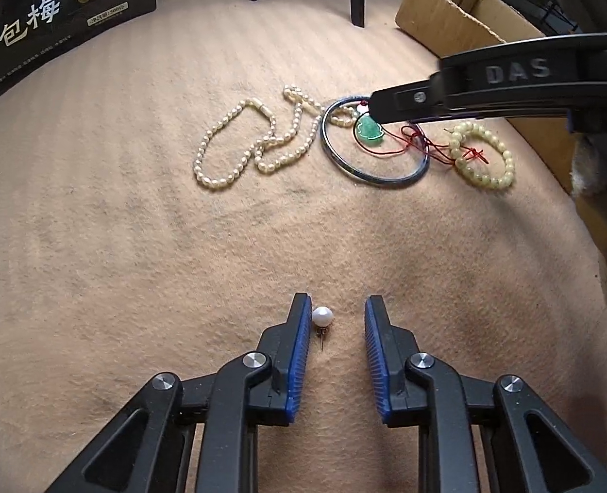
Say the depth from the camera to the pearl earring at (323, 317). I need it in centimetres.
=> 12 cm.
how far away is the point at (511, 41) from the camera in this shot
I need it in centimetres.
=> 25 cm.
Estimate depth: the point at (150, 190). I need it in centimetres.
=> 14 cm.
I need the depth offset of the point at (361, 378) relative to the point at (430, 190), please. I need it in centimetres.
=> -4 cm.
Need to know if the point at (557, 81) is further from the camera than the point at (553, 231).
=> No.
